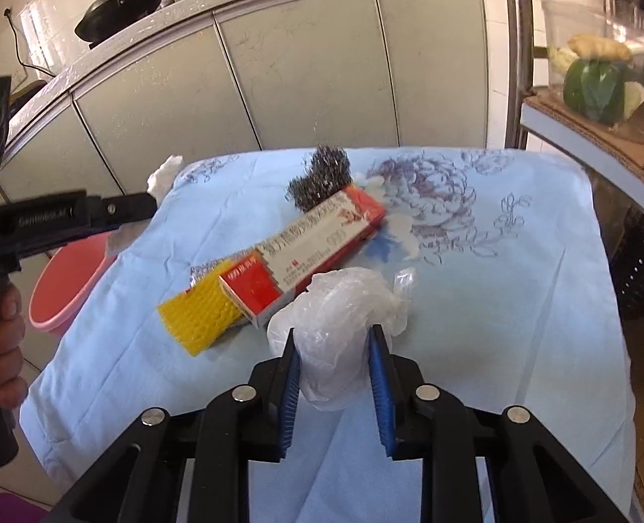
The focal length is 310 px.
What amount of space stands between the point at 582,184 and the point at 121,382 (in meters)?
0.458

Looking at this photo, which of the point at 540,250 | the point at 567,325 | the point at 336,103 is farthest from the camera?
the point at 336,103

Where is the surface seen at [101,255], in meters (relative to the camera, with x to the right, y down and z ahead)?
(-0.402, -0.009, 0.452)

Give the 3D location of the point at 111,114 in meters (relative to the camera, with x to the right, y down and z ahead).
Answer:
(-0.516, -0.353, 0.548)

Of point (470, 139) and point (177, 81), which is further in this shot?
point (470, 139)

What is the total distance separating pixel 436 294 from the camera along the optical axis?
204mm

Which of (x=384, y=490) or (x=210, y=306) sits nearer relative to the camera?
(x=384, y=490)

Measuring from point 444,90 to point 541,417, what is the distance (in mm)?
930

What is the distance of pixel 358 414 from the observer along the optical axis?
0.530ft

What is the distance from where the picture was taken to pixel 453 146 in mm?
933

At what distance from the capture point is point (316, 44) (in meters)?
0.606

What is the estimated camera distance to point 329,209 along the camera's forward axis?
0.771ft

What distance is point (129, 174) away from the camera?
667mm

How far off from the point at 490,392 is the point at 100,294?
38.4cm

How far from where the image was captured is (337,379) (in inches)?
4.39

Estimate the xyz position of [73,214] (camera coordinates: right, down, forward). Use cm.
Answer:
(-11.3, -2.1, 10.4)

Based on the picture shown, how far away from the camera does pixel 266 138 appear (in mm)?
742

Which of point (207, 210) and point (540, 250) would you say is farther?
point (207, 210)

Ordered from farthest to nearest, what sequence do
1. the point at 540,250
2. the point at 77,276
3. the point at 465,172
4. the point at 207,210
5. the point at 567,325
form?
the point at 77,276, the point at 207,210, the point at 465,172, the point at 540,250, the point at 567,325

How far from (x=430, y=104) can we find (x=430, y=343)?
858 mm

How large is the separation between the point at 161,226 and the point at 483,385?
0.376 meters

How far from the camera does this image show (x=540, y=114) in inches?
11.99

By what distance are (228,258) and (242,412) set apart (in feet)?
0.704
